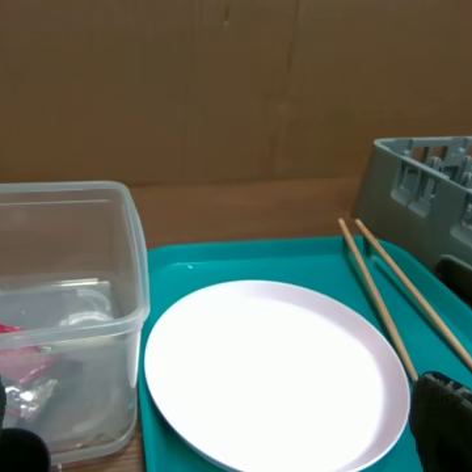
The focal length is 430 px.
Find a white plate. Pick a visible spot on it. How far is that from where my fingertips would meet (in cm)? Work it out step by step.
Where the fingertips would meet: at (205, 388), depth: about 9.5 cm
White plate: at (279, 387), depth: about 30.7 cm
Ahead = object depth - fingertip depth = 30.7 - 9.5 = 21.2 cm
Right of the fingertips: about 5.1 cm
Down from the fingertips: about 7.4 cm
Distance = sqrt(ahead^2 + right^2 + down^2) = sqrt(21.2^2 + 5.1^2 + 7.4^2) = 23.0 cm
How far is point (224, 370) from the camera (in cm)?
31.6
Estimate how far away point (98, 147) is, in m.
0.579
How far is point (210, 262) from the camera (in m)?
0.448
